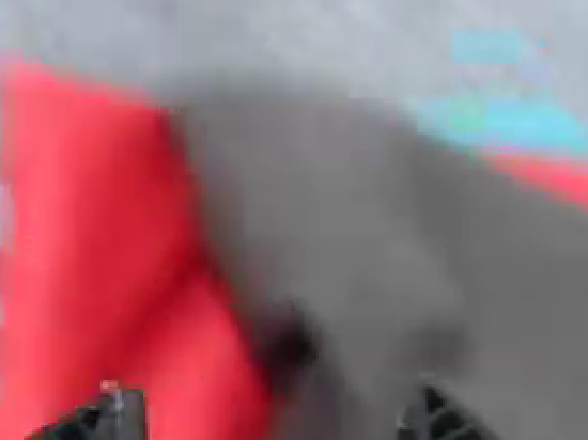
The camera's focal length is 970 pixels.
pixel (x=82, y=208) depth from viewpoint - 18.1 centimeters.
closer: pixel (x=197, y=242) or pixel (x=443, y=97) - Pixel (x=197, y=242).
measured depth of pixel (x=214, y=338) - 19.6 centimeters.
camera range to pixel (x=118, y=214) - 18.7 centimeters.
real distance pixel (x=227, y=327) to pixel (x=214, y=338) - 0.4 centimeters.
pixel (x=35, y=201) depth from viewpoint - 17.8 centimeters.
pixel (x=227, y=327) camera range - 19.8 centimeters.
